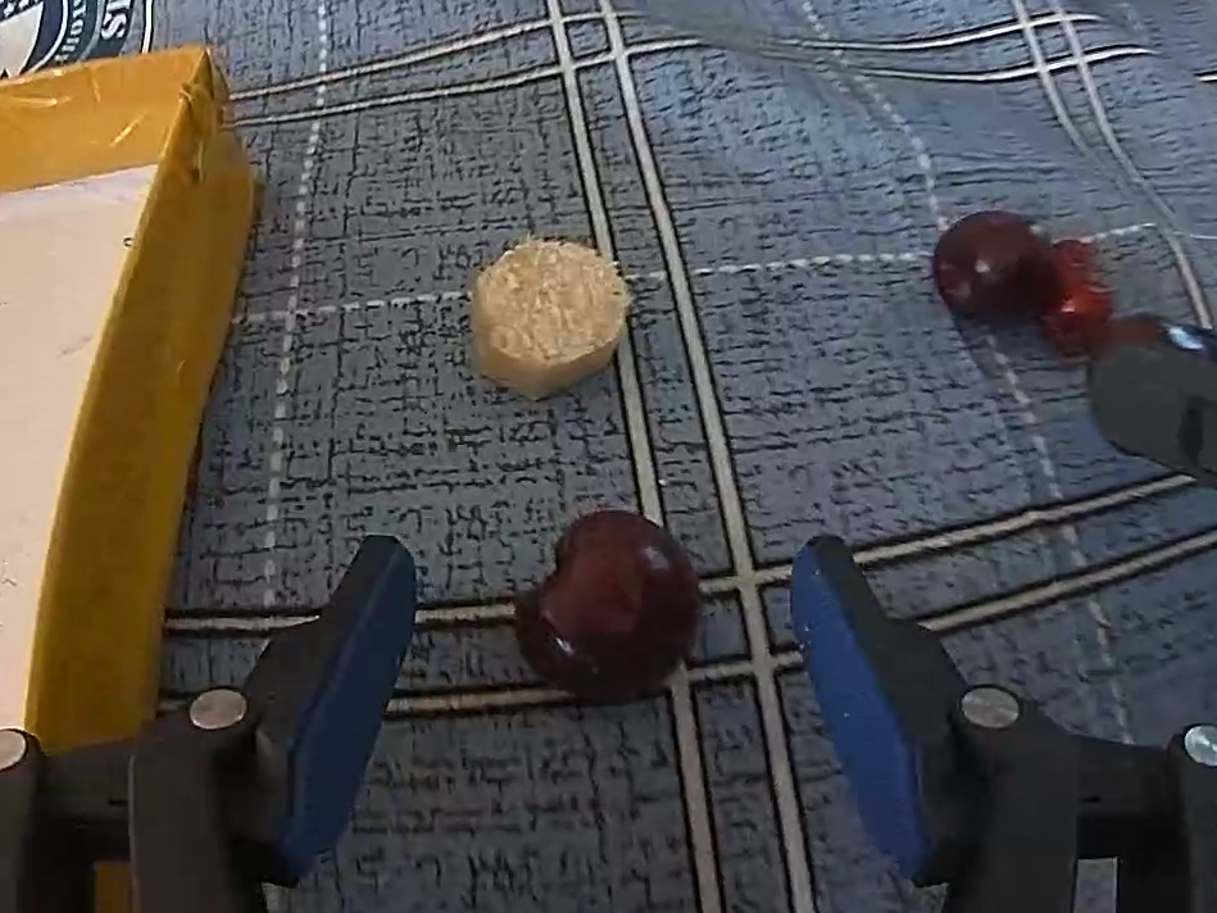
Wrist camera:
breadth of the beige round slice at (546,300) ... 1.2 in
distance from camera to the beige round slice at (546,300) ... 5.9 in
